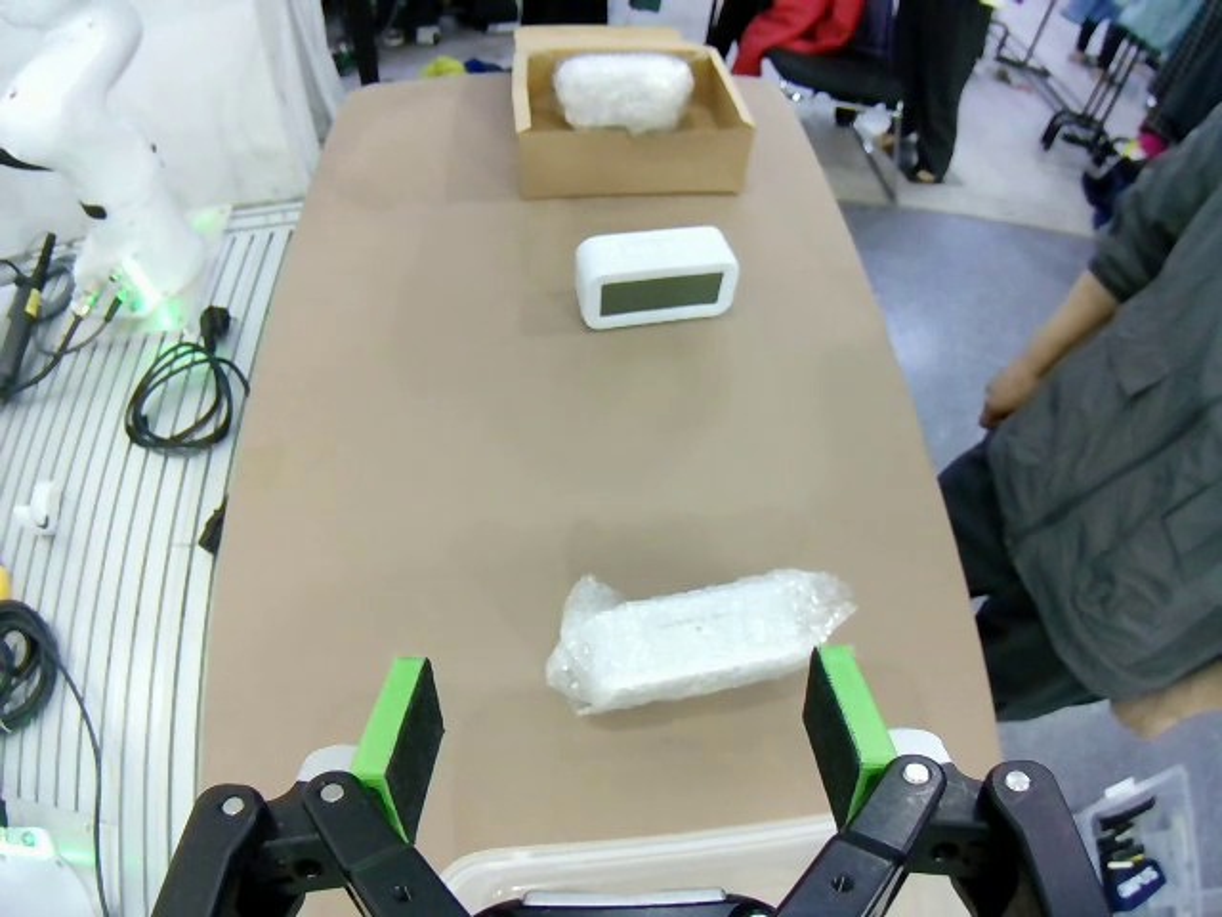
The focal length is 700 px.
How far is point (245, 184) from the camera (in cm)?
178.4
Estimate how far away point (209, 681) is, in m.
0.442
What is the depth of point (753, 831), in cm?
38.8
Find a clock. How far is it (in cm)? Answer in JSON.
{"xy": [659, 276], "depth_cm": 56.6}
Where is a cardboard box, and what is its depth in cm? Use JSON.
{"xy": [701, 157], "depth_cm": 66.8}
